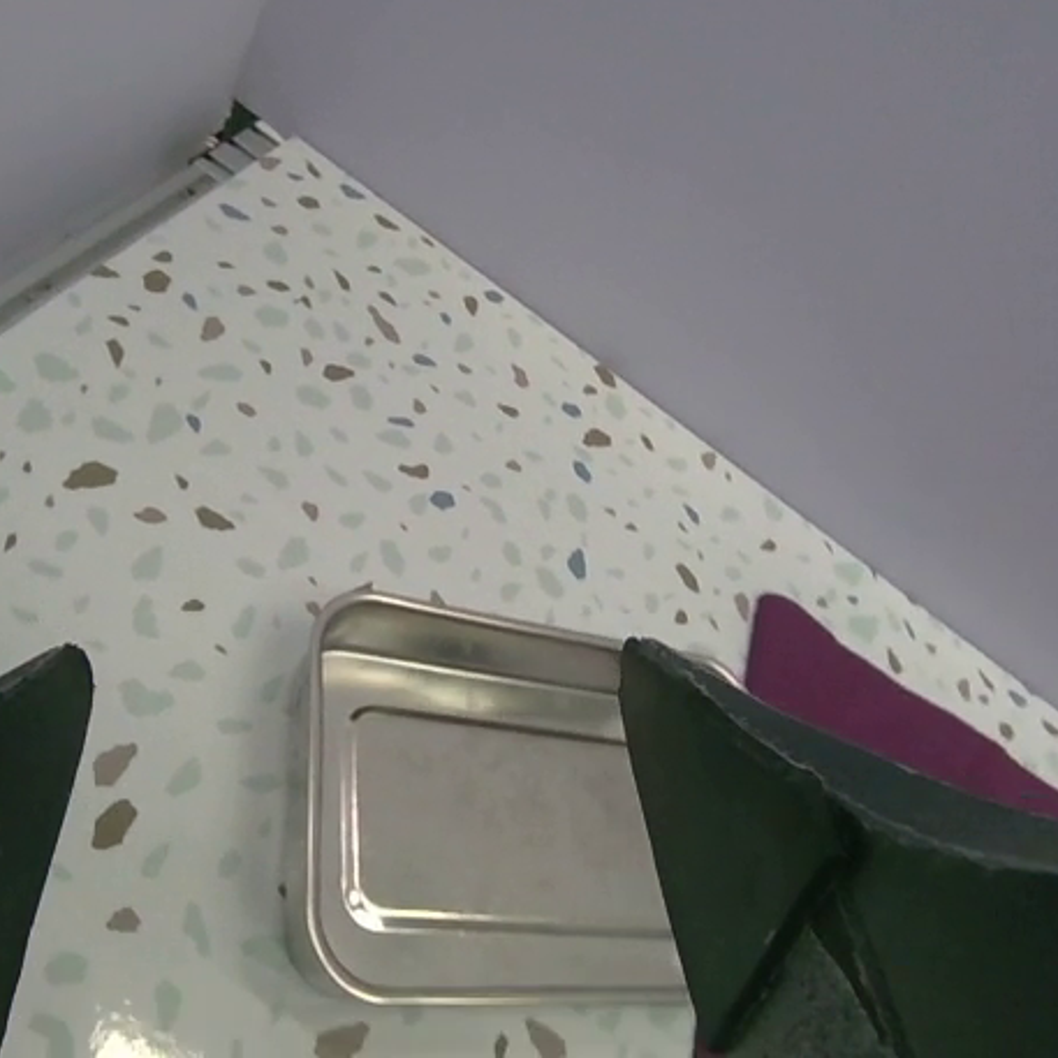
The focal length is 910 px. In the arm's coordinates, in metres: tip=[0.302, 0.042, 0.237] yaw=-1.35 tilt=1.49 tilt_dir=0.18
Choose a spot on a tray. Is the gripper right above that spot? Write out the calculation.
Tray: pixel (471, 862)
Where the gripper would land: (100, 932)
Offset right in the picture ≈ 0.149 m
Offset up in the picture ≈ 0.040 m
Picture right, in the arm's axes = (cos(yaw), sin(yaw)) = (cos(-1.35), sin(-1.35)) = (0.219, -0.976)
Picture up, in the arm's axes = (-sin(yaw), cos(yaw)) = (0.976, 0.219)
Move = offset right · picture right + offset up · picture up = 0.149 · (0.219, -0.976) + 0.040 · (0.976, 0.219) = (0.072, -0.137) m
Target = tip + move = (0.302, 0.042) + (0.072, -0.137) = (0.374, -0.095) m
Distance to move = √(0.072² + (-0.137)²) = 0.155 m
Lined up (within 0.02 m)? 0.155 ≥ 0.02, so no
